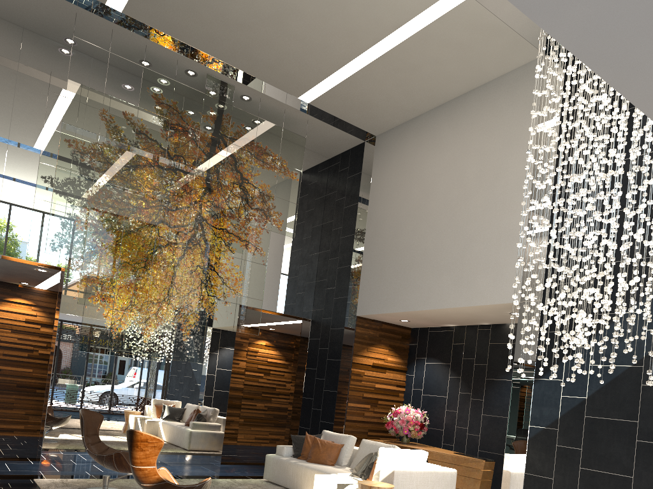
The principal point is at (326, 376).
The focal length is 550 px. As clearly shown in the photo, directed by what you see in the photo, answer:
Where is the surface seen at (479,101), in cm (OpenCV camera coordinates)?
(213, -384, 767)

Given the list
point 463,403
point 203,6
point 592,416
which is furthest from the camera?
point 463,403

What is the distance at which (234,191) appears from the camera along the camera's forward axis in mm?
8444

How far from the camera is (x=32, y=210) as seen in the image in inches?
302

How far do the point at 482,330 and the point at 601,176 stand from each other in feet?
13.8

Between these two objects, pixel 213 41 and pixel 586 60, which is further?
pixel 213 41

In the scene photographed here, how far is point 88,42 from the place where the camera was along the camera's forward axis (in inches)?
282

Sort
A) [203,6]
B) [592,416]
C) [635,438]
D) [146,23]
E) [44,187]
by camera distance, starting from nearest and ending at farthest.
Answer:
[635,438] < [592,416] < [203,6] < [146,23] < [44,187]

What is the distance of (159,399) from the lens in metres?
8.82

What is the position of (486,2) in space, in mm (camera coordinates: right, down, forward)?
(1775, -4165, 6111)

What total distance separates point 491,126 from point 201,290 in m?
4.67

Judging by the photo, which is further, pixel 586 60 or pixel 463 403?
pixel 463 403

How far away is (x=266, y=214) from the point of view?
8781 mm

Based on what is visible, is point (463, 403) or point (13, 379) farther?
point (13, 379)

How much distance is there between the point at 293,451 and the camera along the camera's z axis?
26.6ft

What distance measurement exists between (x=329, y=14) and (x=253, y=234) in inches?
125

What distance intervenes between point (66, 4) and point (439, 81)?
495 centimetres

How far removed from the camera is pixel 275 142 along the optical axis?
8840 millimetres

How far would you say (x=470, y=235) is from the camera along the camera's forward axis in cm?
752

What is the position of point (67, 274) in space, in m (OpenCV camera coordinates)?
(-3.75, -1.48, 7.97)

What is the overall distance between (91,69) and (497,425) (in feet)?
26.3

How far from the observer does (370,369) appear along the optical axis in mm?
9571

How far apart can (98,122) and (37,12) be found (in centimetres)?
158
